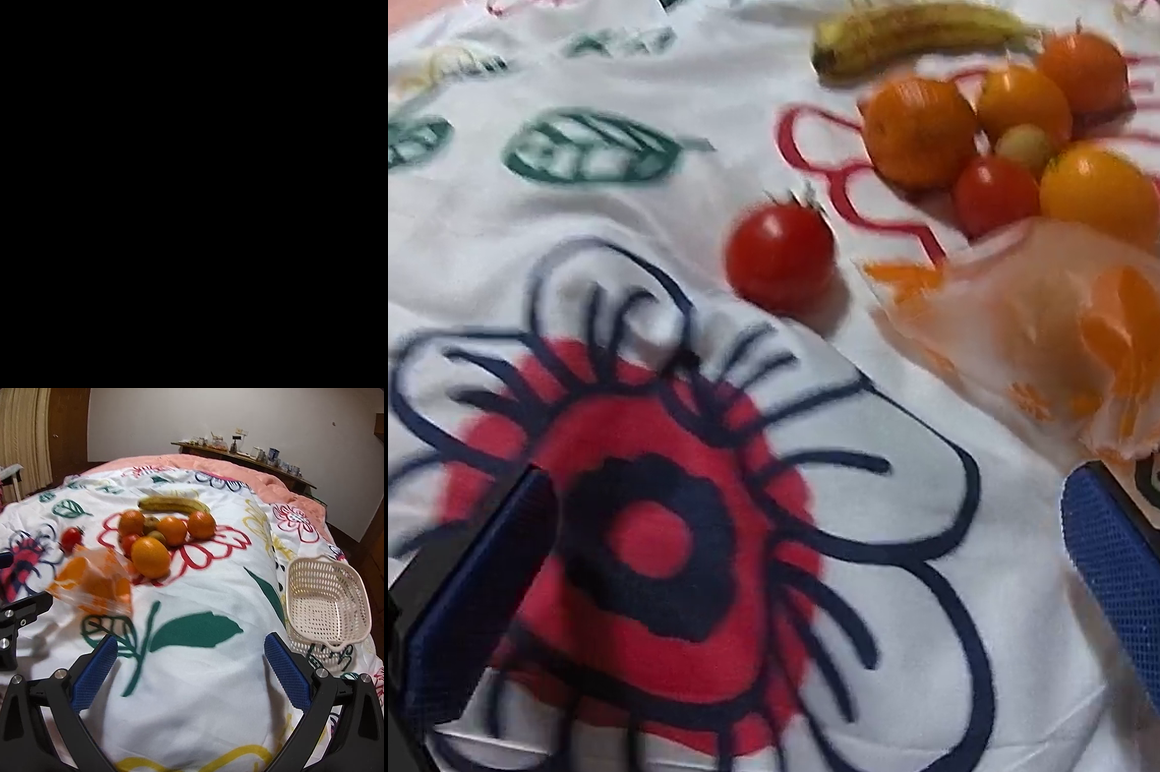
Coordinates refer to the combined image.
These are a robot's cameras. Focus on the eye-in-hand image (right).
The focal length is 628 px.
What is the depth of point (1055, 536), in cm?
12.0
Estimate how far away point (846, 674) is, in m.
0.101
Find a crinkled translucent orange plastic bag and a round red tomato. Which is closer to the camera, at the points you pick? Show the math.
Crinkled translucent orange plastic bag: at (1074, 331), depth ≈ 12.0 cm
Round red tomato: at (782, 252), depth ≈ 15.8 cm
Compare the depths: 12.0 < 15.8
Answer: crinkled translucent orange plastic bag
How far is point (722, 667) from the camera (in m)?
0.111
